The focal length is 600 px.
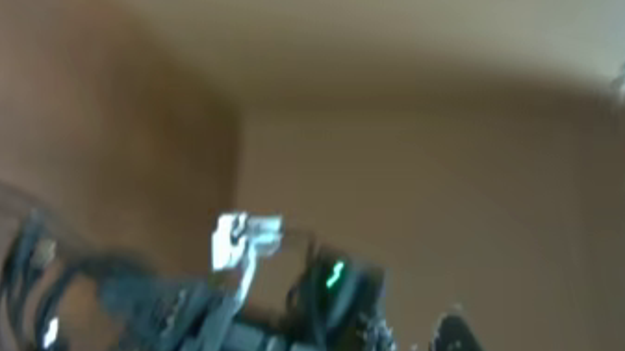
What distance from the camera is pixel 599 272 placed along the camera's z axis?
3.293ft

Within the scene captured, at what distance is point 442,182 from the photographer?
1.13 m

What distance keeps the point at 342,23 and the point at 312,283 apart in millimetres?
420

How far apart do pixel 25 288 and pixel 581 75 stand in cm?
83.5

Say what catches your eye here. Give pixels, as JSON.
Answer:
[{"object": "cables", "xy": [26, 312]}]

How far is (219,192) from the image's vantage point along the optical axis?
113.4cm

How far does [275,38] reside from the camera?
0.88m

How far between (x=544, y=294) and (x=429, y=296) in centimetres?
20.3

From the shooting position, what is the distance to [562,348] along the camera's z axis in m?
0.99

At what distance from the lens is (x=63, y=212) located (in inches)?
28.63

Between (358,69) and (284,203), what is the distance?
0.34 metres

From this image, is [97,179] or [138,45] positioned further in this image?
[138,45]

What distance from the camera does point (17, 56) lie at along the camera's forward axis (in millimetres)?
658

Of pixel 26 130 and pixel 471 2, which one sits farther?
pixel 471 2

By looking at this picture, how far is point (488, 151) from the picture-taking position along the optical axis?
1.12m

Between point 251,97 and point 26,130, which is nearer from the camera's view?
point 26,130

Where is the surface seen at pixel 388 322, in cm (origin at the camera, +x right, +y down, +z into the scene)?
(13.8, 25.9, 108.3)

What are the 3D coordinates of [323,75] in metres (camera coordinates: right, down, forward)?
(0.021, -0.167, 1.003)
